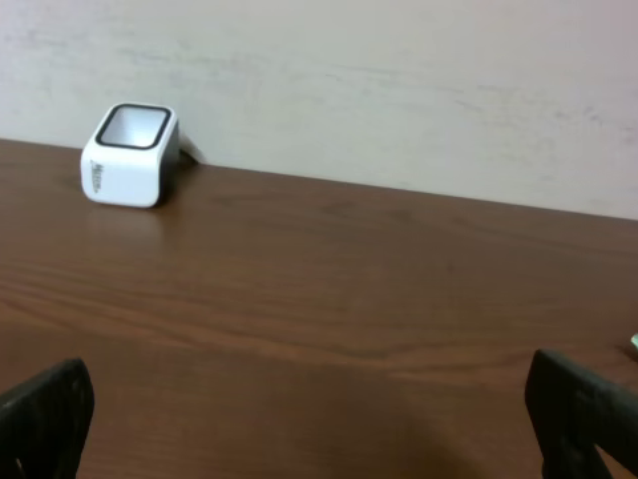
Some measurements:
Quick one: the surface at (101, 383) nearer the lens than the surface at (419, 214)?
yes
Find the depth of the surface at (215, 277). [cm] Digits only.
39.1
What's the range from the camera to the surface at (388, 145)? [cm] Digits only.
59.7
